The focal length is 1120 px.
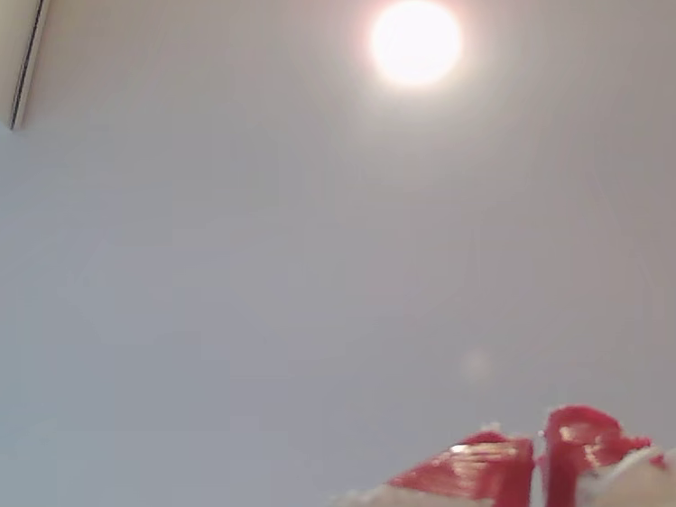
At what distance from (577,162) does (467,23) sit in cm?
14.4

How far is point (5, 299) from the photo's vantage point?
89.5 cm

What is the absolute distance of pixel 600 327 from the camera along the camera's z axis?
0.85 m

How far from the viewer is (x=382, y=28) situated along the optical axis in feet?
2.93

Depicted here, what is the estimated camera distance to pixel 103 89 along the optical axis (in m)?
0.91

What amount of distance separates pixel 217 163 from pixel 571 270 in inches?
11.55

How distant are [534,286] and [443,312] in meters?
0.07

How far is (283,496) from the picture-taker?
85.2 centimetres

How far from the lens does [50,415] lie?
0.88 metres

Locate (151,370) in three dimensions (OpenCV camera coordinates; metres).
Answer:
(-0.150, 0.094, 0.875)

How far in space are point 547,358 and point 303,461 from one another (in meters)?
0.20

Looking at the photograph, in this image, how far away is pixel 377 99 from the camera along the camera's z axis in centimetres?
88.5

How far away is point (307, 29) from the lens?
897 millimetres

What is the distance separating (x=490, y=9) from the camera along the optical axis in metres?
0.89

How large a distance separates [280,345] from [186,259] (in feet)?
0.34

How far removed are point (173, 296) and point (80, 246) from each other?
0.09m

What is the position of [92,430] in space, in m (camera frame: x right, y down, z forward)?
(-0.201, 0.144, 0.874)

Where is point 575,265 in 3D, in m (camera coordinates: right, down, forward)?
(0.184, 0.010, 0.854)
